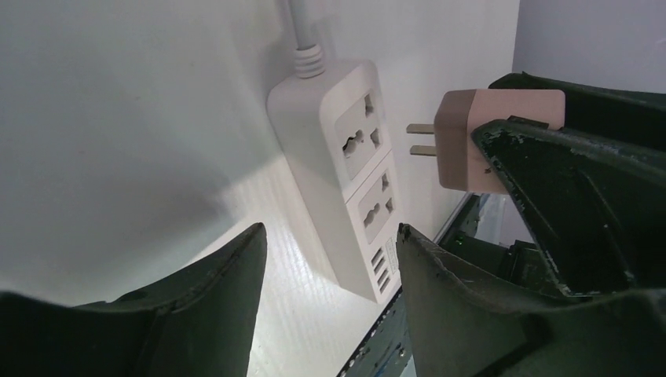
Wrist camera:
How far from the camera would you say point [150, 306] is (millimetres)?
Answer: 61 millimetres
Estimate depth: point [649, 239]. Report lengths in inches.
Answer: 4.7 inches
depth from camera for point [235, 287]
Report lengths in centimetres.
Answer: 10.0 centimetres
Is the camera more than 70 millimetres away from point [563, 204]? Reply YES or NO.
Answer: YES
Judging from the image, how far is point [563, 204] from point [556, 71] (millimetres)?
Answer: 498 millimetres
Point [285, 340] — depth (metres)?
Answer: 0.206 metres
